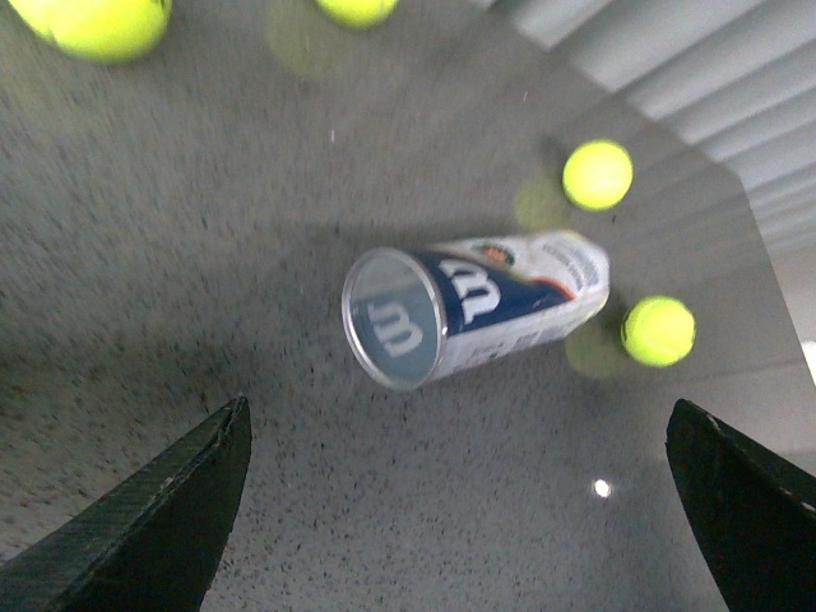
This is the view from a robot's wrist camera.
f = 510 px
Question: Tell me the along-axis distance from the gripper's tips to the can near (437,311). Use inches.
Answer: 5.4 inches

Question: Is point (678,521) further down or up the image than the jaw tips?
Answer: down

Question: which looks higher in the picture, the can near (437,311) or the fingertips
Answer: the can near (437,311)

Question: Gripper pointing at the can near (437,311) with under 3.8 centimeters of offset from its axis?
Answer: no

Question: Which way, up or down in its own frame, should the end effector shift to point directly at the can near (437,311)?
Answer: down

